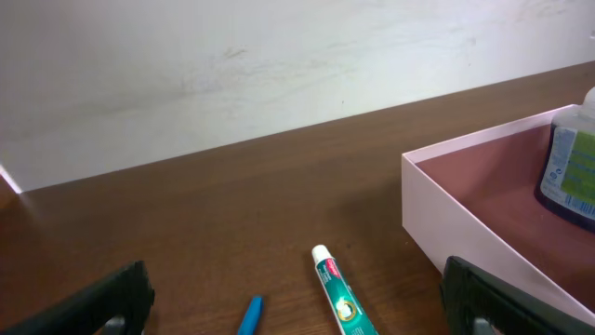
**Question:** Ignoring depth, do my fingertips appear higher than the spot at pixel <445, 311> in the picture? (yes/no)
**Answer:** yes

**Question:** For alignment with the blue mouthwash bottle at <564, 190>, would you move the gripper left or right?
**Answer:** right

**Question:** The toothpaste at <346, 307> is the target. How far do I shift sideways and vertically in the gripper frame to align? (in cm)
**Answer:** right by 3.9 / down by 13.6

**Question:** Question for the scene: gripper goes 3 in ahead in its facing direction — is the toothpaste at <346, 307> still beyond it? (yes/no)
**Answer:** yes

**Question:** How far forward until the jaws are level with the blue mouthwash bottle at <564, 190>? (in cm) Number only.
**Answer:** 17.6

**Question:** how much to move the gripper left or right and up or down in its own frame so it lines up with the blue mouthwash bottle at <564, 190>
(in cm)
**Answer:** right by 25.3 / down by 7.1

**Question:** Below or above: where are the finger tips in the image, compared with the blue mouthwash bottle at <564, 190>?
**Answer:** below

